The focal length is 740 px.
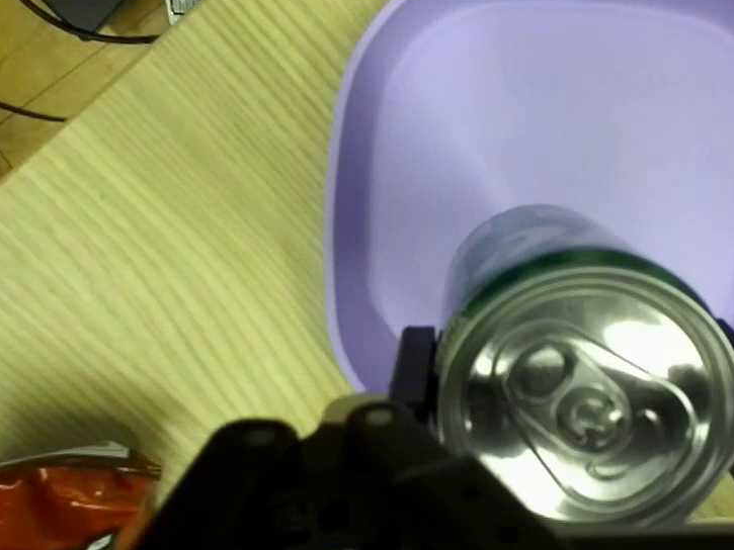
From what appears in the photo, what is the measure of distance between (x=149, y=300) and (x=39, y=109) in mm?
807

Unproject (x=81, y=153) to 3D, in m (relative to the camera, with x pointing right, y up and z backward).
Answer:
(-0.105, 0.045, -0.284)

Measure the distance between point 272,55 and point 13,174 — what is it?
0.107 metres

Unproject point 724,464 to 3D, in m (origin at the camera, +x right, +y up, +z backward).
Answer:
(0.068, -0.036, -0.135)

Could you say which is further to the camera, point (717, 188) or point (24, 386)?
point (24, 386)

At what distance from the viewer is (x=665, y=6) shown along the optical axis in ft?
0.847

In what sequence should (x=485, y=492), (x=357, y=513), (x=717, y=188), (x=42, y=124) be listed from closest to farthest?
1. (x=485, y=492)
2. (x=357, y=513)
3. (x=717, y=188)
4. (x=42, y=124)

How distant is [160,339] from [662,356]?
219 millimetres

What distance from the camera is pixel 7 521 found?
272 mm

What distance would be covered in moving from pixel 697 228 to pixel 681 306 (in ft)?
0.557

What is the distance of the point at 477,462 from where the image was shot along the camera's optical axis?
9.7 cm

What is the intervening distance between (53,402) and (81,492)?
4.8 centimetres

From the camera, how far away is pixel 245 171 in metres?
0.285

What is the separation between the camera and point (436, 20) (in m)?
0.263

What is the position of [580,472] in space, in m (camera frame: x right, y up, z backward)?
(0.042, -0.039, -0.141)

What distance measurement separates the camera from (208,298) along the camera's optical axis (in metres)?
0.300

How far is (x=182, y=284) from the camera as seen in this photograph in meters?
0.298

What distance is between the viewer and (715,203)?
28.2 centimetres

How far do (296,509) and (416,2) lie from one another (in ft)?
0.605

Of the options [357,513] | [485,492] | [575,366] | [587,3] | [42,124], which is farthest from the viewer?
[42,124]

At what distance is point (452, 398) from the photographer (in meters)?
0.144

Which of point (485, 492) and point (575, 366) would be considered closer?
point (485, 492)

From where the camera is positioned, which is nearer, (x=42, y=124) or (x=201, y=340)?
(x=201, y=340)
